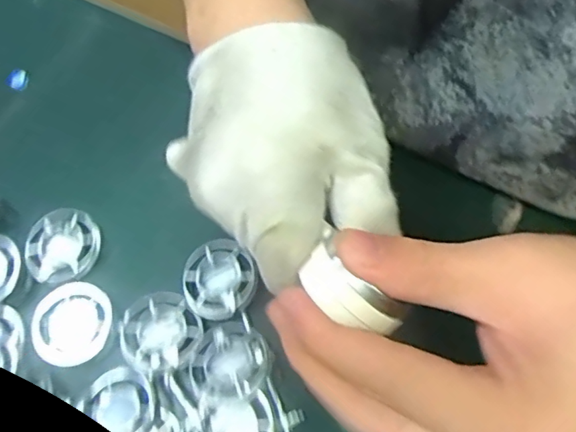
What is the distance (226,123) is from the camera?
200mm

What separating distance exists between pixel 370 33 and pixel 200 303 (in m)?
0.159

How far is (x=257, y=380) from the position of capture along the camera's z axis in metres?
0.250

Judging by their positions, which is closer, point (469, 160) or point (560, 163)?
point (560, 163)

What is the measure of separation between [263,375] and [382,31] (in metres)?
0.173

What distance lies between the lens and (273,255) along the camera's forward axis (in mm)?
192

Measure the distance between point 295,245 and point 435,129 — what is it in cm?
12.8

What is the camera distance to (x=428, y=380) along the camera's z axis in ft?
0.536

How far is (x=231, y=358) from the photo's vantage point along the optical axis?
0.257 metres

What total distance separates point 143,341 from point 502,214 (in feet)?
0.669

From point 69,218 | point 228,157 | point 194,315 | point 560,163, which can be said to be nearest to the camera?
point 228,157

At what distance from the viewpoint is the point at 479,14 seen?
217 millimetres

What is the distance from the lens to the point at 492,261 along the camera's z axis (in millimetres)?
165

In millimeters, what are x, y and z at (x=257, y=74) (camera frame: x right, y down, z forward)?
(-12, -54, 204)

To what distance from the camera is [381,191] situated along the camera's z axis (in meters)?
0.200

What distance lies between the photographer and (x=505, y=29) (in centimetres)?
21.6

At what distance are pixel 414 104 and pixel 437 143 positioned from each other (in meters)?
0.025

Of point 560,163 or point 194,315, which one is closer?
point 560,163

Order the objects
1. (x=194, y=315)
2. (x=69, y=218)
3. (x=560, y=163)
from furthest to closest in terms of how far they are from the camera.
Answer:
1. (x=69, y=218)
2. (x=194, y=315)
3. (x=560, y=163)

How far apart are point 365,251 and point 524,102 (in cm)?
11.7

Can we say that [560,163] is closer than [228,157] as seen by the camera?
No

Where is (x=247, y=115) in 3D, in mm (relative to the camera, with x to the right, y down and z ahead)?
(-15, -37, 197)

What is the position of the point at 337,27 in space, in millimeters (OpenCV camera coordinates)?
(24, -93, 262)
